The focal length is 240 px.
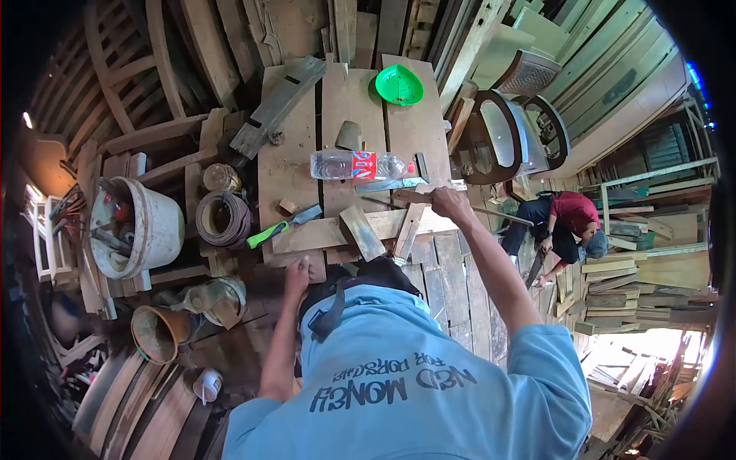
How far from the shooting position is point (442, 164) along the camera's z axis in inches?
30.90

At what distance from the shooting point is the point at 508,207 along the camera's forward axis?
158.3 cm

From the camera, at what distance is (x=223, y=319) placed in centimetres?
99.2

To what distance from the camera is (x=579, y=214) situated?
3.681 feet

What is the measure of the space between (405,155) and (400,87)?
29.1cm

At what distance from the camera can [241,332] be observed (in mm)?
1274

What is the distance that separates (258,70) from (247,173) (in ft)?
1.427

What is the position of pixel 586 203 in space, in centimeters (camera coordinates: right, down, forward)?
(150.4, -21.4, 105.2)

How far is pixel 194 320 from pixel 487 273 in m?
1.308

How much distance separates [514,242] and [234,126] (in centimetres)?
176.8

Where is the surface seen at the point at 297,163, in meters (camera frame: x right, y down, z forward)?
(-0.217, -0.231, 0.711)

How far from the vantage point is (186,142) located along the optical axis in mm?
806

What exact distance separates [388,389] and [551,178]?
2454 mm

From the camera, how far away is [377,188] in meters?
0.738

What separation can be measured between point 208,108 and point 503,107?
143.8cm

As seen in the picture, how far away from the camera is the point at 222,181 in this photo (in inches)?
25.02

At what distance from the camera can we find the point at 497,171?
119.9 cm

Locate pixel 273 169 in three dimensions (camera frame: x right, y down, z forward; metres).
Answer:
(-0.289, -0.209, 0.690)
